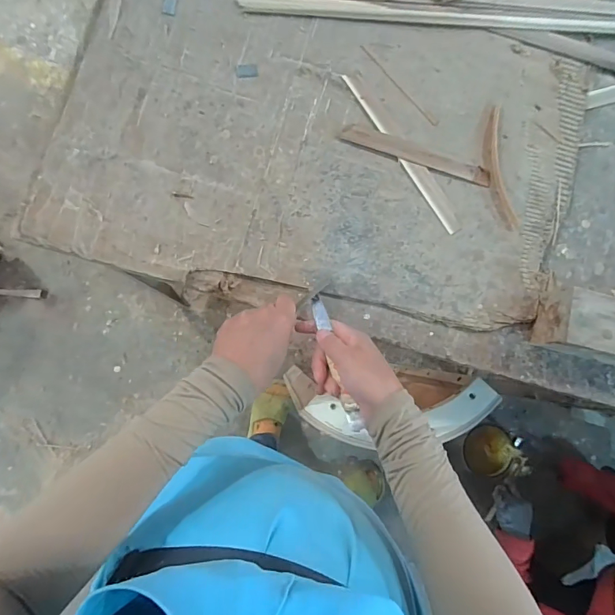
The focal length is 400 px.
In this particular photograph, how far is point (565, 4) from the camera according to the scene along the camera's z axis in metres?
0.542

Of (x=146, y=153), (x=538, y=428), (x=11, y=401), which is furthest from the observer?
(x=538, y=428)

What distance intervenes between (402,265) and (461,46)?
30.4cm

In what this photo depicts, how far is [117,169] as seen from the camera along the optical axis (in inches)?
18.09

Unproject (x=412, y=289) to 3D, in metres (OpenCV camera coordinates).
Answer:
(0.127, -0.021, 0.481)

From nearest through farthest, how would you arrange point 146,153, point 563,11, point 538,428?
point 146,153, point 563,11, point 538,428

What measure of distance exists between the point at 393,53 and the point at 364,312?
335 millimetres

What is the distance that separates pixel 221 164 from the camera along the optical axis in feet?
1.555

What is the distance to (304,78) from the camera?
19.37 inches

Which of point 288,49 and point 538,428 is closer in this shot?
point 288,49

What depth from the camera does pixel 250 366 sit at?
0.370 meters

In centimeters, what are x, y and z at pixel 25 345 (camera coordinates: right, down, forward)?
(-84.9, 11.4, 120.4)

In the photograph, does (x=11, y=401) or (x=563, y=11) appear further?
(x=11, y=401)

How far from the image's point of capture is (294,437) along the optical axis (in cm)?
123.2

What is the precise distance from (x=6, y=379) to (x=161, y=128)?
3.884ft

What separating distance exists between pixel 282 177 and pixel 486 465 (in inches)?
43.79

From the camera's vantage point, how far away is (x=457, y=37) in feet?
1.708

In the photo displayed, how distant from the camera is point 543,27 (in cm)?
53.4

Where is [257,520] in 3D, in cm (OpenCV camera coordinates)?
(-4.0, 16.8, 31.6)

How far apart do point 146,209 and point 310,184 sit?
0.633 ft

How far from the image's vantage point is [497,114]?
1.681 feet

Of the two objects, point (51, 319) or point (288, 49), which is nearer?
point (288, 49)

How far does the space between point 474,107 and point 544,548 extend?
1.474 metres
